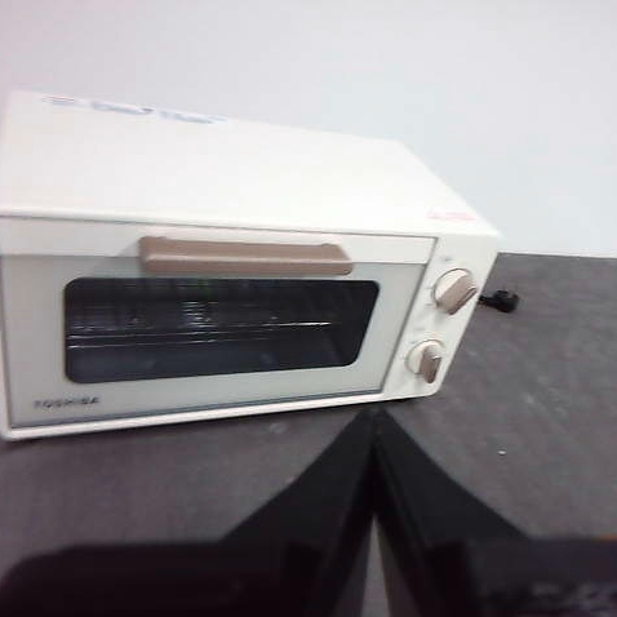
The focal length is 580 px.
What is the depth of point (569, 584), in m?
0.052
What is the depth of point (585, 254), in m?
1.062
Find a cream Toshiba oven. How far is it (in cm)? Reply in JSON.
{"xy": [186, 267], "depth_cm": 35.3}
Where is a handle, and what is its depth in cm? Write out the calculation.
Location: (163, 254)
Edges: (139, 254), (348, 258)
Size in pixels = sqrt((348 - 139)^2 + (258 - 254)^2) = 209 px
Physical size ≈ 13.2 cm
Depth = focal length * physical size / size in pixels = 580 * 13.2 / 209 = 36.6 cm
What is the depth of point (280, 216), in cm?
39.7
